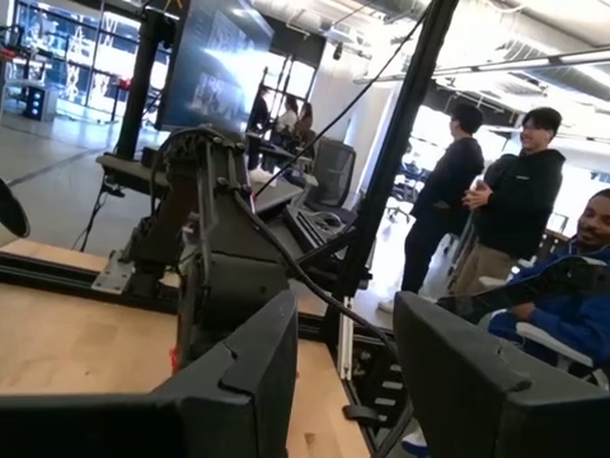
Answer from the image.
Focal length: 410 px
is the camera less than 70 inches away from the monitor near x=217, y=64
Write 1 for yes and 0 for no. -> 1
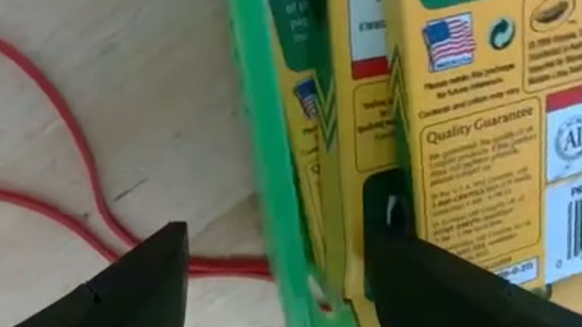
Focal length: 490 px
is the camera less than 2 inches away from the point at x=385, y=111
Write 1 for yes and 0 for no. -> 0
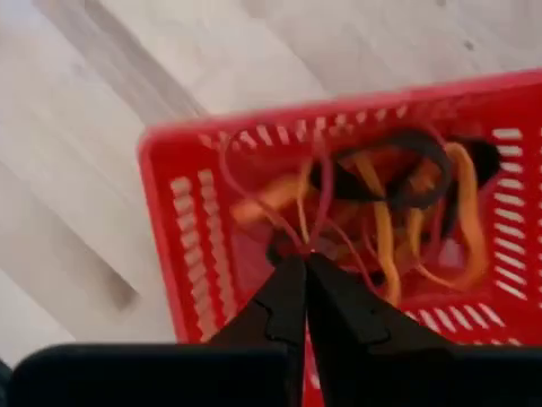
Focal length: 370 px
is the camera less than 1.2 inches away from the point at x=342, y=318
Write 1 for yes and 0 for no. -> 0
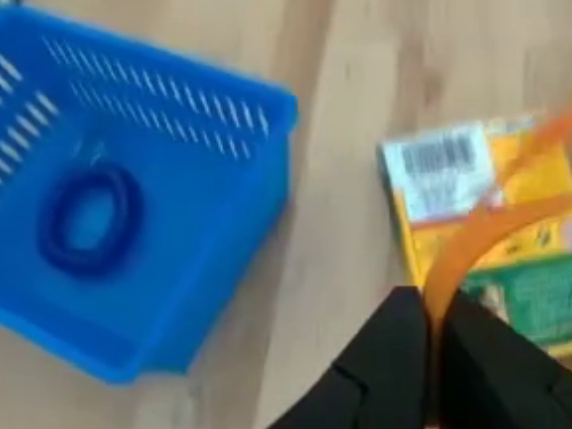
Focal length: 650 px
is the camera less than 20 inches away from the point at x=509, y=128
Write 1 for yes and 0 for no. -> 1
